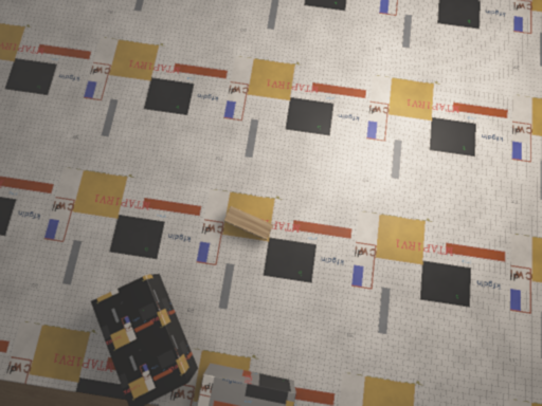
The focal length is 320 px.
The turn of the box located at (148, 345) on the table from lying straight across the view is 64 degrees.
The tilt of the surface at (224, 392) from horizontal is 0 degrees.
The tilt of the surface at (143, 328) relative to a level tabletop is 0 degrees.
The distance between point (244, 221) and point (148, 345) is 23 cm.
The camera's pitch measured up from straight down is 10 degrees.
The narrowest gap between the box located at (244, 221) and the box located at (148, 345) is 14 cm.
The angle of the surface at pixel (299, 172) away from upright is 90 degrees.
